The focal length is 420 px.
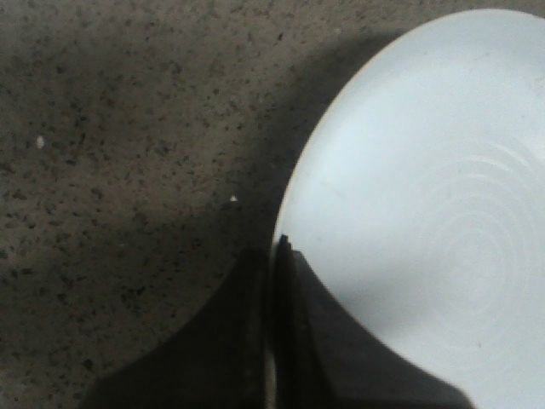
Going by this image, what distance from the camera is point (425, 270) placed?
165 mm

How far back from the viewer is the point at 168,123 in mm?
147

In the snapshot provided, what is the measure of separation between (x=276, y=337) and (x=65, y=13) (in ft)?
0.400

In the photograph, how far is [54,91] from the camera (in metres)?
0.134

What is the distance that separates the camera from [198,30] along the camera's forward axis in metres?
0.155

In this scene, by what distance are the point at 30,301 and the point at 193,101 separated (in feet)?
0.269

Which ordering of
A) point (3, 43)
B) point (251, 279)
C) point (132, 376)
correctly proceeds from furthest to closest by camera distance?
point (3, 43), point (251, 279), point (132, 376)

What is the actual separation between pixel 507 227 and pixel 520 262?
17mm

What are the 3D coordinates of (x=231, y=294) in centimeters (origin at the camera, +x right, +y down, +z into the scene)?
(-0.9, 2.3, 9.0)

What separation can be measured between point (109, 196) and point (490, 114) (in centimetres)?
15.2

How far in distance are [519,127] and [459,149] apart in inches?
1.30

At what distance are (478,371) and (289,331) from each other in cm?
13.0

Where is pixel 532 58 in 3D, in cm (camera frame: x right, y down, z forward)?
(10.6, -5.2, 17.2)

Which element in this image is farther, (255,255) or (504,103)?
(504,103)

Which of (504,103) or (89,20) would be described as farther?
(504,103)

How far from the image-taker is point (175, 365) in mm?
62

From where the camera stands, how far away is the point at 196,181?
148mm

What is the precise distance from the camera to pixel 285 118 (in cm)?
16.4

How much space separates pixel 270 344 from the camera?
0.101 meters

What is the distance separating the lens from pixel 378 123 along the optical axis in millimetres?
155

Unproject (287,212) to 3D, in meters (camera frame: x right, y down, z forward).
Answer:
(0.005, 0.009, 0.140)

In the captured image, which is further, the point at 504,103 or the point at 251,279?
the point at 504,103

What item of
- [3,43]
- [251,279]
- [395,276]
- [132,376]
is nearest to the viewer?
[132,376]
